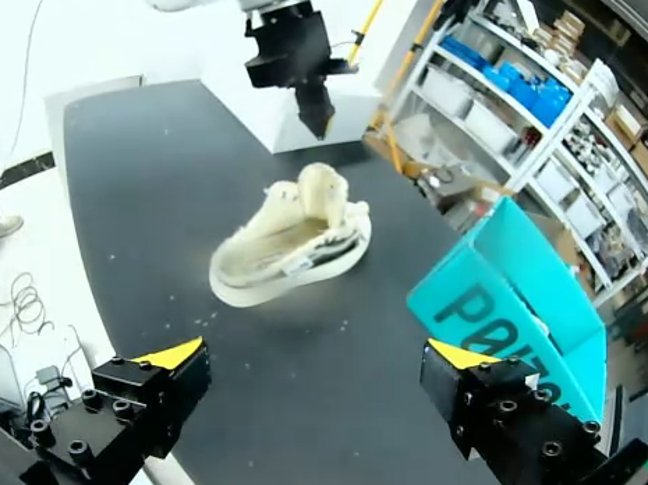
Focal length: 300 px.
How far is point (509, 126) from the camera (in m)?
1.716
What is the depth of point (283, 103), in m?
0.494
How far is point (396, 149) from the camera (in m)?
2.227
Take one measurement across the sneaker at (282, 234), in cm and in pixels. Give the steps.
True size: about 12.6 cm
Endpoints: (264, 200), (309, 283)
Size in pixels = sqrt((309 - 264)^2 + (283 - 200)^2) = 94 px
